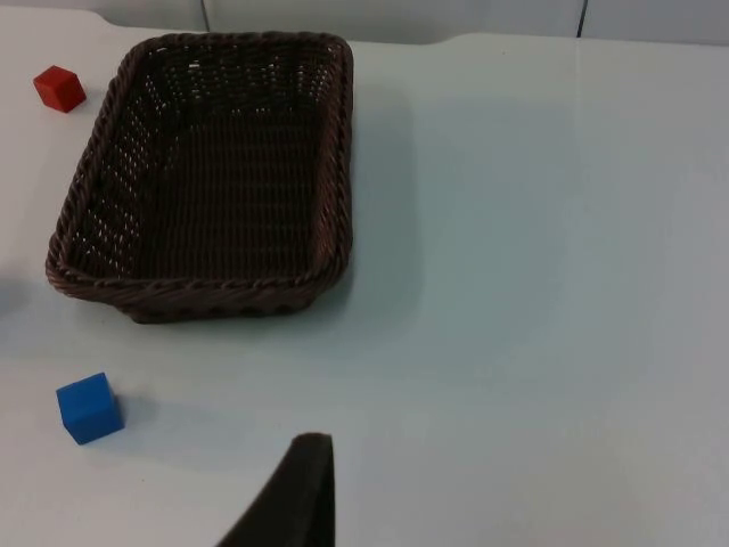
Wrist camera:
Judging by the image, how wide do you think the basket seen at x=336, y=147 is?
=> 19.1 cm
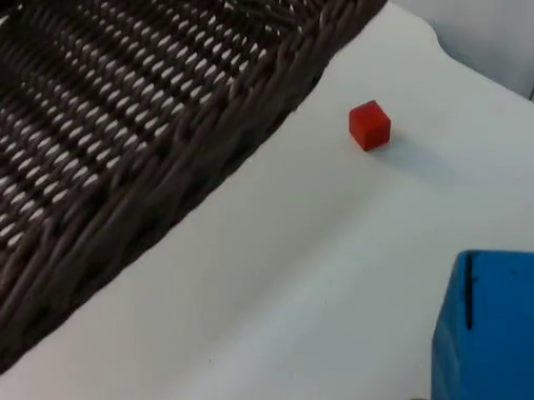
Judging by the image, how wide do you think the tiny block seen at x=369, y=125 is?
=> 4.0 cm
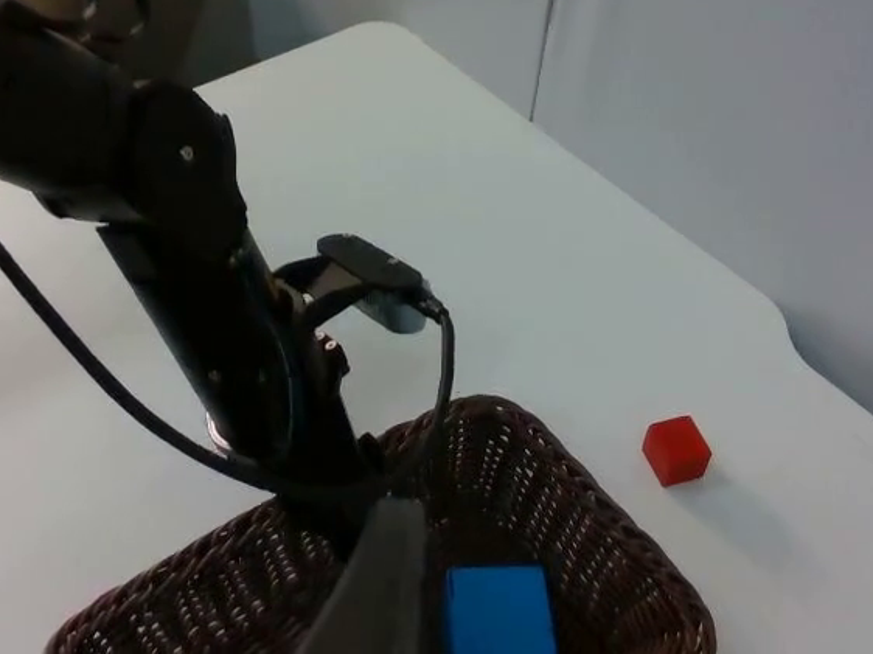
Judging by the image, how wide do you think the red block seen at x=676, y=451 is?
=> 3.6 cm
